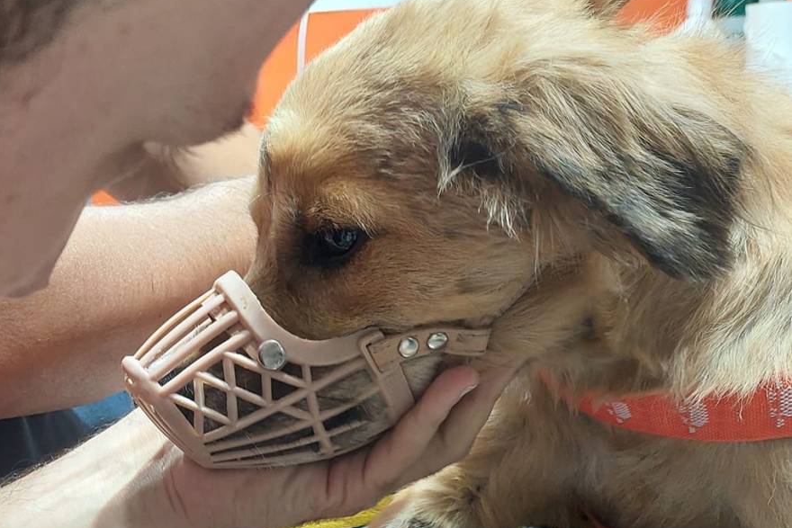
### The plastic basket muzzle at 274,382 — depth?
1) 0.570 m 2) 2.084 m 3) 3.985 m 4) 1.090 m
1)

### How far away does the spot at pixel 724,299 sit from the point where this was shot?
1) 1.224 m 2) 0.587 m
2)

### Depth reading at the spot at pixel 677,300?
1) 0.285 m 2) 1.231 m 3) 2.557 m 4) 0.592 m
4)

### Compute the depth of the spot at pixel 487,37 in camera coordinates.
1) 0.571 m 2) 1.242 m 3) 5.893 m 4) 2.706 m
1)

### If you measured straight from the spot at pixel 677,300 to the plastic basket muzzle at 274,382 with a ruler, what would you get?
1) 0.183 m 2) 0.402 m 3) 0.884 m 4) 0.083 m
1)

